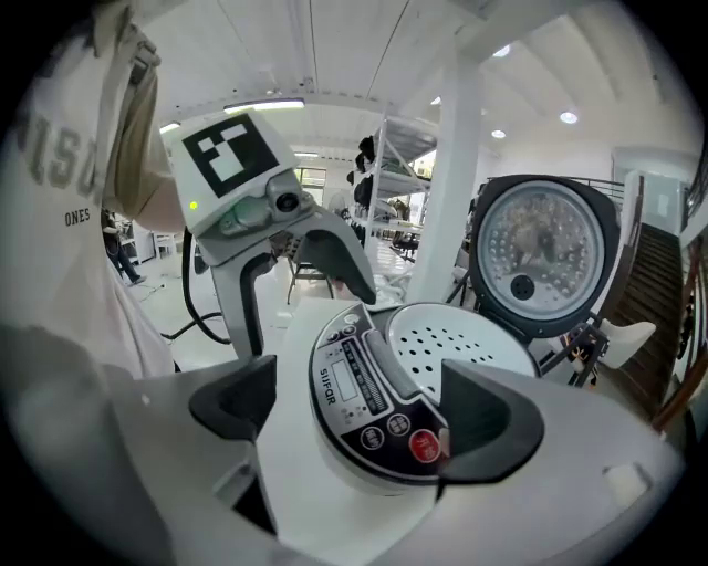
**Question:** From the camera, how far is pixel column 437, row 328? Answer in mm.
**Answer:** Looks like 307 millimeters.

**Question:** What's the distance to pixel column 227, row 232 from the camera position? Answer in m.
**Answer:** Somewhere near 0.114 meters.

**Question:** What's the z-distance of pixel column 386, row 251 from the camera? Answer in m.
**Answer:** Somewhere near 2.283 meters.

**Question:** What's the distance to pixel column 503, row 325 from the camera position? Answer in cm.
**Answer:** Roughly 25.9 centimeters.

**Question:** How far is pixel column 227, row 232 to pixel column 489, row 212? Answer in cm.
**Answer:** Estimated: 40.5 centimeters.

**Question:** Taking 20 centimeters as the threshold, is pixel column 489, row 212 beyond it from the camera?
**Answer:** yep

